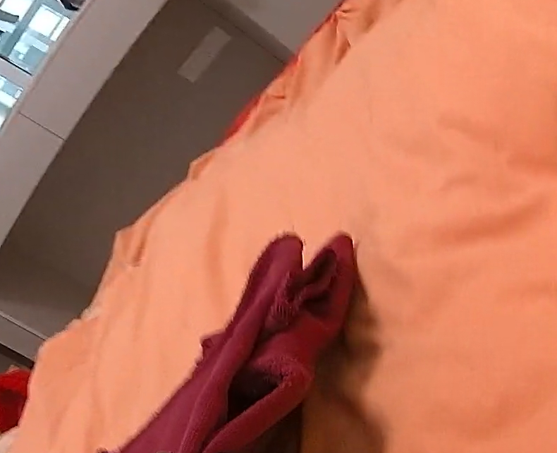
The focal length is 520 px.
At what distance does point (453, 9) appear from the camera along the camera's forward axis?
1.092 ft

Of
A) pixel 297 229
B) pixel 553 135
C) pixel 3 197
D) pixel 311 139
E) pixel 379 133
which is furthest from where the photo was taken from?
pixel 3 197

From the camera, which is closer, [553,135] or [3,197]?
[553,135]

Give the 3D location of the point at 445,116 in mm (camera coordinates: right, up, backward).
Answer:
(95, 66, -288)

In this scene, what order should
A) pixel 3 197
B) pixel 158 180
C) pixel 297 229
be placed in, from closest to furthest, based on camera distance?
1. pixel 297 229
2. pixel 3 197
3. pixel 158 180

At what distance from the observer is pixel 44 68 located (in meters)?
1.485

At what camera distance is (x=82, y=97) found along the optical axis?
1551mm

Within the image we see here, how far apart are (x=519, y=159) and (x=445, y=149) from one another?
0.046 metres

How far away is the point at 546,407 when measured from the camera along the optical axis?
16.2 centimetres

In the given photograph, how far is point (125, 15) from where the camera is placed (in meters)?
1.489

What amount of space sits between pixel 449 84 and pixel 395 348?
0.526 ft

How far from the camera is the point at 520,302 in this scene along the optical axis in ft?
0.661

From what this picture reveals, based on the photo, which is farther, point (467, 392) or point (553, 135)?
point (553, 135)

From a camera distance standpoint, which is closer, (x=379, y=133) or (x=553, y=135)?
(x=553, y=135)

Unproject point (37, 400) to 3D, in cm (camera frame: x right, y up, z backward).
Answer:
(-33.6, -23.6, -65.1)

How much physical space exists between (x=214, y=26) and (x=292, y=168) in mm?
1789

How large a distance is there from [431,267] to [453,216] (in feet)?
0.093

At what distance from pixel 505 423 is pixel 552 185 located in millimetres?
119

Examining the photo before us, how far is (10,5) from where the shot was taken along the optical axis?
7.013 feet

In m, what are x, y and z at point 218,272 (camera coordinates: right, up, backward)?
(-0.055, -0.042, -0.480)

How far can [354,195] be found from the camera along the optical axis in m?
0.356

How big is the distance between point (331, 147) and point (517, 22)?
199 millimetres

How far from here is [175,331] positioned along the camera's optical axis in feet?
1.584
